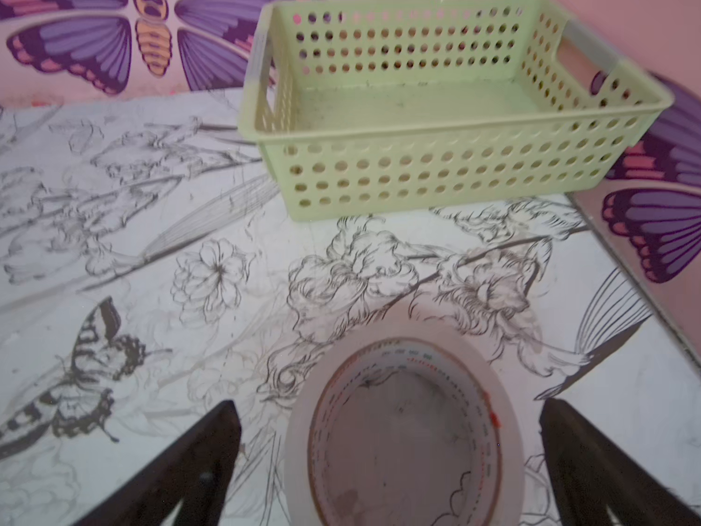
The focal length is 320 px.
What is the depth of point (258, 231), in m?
0.248
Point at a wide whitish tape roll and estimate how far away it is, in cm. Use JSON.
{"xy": [376, 452], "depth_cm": 16.5}
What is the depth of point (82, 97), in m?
0.369
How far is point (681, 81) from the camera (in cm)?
22.9
